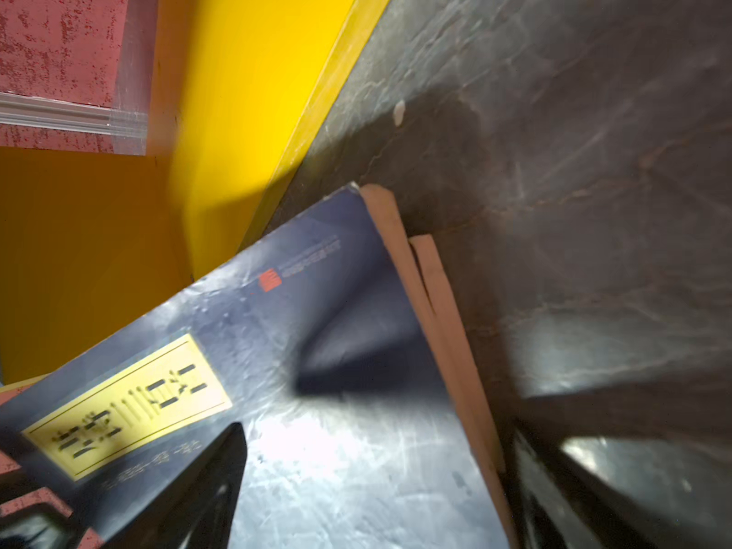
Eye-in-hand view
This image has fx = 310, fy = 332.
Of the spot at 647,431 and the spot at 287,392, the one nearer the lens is the spot at 647,431.
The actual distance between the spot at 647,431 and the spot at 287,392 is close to 0.097 m.
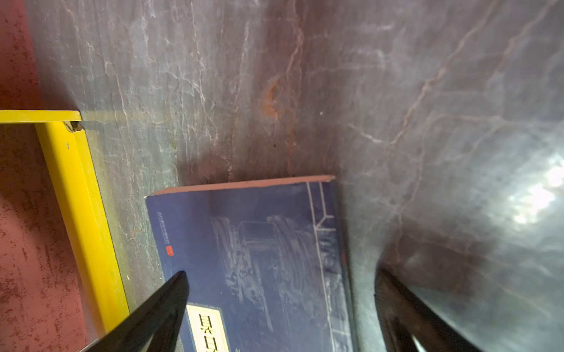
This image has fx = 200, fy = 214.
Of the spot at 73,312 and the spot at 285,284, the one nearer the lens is the spot at 285,284.
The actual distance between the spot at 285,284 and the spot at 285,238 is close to 0.025 m.
